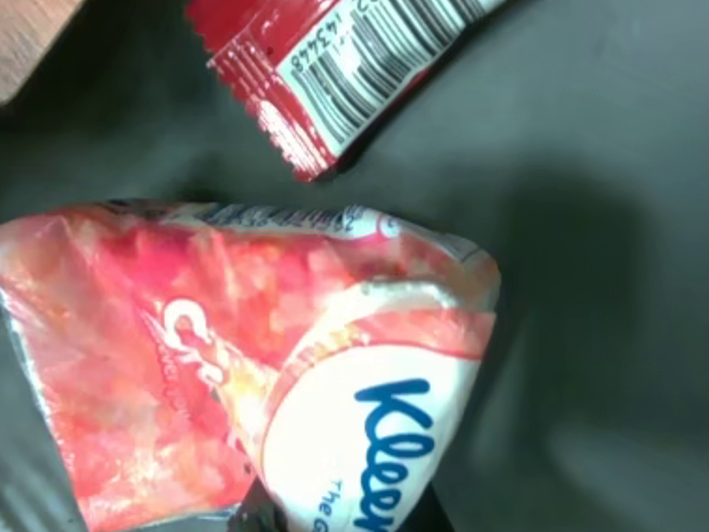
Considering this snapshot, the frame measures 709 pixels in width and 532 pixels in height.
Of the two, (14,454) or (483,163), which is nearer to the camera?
(483,163)

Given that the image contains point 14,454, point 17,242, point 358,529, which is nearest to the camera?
point 358,529

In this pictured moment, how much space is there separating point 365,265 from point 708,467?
2.61 inches

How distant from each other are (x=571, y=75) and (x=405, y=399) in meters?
0.052

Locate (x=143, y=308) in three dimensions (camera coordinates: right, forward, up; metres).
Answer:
(-0.031, 0.089, -0.006)

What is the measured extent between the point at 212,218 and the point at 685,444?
80 mm

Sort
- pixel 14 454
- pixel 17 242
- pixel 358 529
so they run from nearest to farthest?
pixel 358 529
pixel 17 242
pixel 14 454

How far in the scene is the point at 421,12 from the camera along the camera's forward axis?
0.266ft

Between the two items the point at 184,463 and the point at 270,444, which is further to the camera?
the point at 184,463

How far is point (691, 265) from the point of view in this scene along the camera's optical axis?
88 millimetres

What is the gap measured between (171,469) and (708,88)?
0.319ft

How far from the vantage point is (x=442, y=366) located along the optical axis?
6.5 cm

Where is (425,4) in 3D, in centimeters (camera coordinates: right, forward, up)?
(0.9, 8.1, 3.4)

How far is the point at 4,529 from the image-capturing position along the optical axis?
146 mm

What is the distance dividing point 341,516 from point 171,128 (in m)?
0.069

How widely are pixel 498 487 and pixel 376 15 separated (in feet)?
0.258

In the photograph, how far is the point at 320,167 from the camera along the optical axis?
93mm

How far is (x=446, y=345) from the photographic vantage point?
6.5 centimetres

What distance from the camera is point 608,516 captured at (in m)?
0.100

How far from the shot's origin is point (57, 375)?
0.317 ft

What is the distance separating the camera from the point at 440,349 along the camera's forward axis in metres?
0.065

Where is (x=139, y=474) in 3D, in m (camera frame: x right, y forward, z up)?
(-0.036, 0.100, -0.035)

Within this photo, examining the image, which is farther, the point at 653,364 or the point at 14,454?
the point at 14,454
